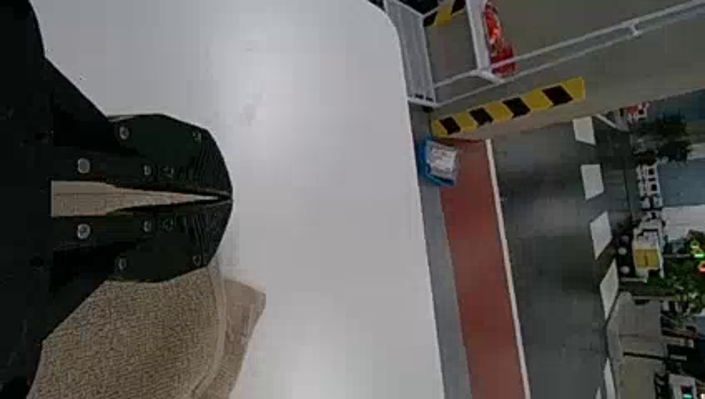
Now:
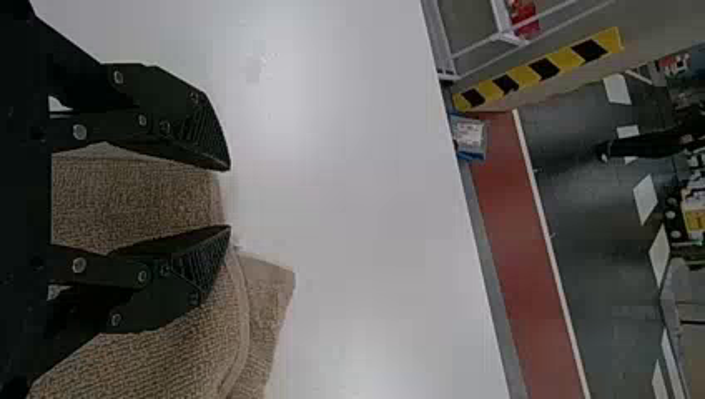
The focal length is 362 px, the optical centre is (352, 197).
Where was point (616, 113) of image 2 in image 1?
[581, 152]
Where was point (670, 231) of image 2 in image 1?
[621, 267]
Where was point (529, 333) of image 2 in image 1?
[482, 355]
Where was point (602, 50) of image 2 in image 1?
[569, 97]
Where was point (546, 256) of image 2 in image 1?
[504, 282]
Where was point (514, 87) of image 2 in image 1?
[489, 120]
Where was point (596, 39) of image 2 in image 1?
[564, 86]
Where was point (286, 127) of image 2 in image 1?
[272, 164]
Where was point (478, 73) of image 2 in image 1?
[455, 103]
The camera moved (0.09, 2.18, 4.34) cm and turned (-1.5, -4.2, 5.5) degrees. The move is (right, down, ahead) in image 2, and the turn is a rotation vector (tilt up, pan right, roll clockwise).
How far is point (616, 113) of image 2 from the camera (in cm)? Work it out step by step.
Same point in image 1: (581, 152)
Lens distortion: small
With the camera's turn undone = (581, 152) rotated by (1.5, 4.2, -5.5) degrees = (615, 115)
Shift in y = 115 - 113 = 2 px, too small to triangulate
Estimated depth ≈ 550.2 cm
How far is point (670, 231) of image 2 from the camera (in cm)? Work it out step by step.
Same point in image 1: (621, 267)
Lens distortion: small
With the camera's turn undone = (621, 267) rotated by (1.5, 4.2, -5.5) degrees = (669, 232)
Shift in x = 669 - 670 = -1 px, too small to triangulate
Estimated depth ≈ 680.2 cm
